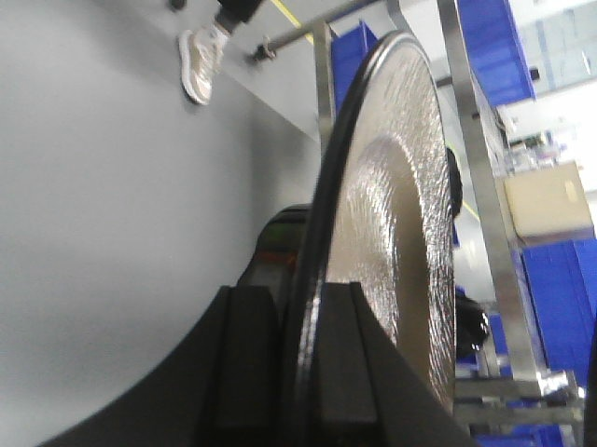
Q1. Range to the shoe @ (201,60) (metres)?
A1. 1.569 m

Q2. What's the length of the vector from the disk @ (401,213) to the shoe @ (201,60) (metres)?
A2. 1.478 m

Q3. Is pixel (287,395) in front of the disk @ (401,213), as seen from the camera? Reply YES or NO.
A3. YES

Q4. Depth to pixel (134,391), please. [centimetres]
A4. 7.1 cm

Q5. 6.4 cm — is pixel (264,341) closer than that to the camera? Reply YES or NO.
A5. NO

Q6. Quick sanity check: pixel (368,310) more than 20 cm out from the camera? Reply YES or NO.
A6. NO

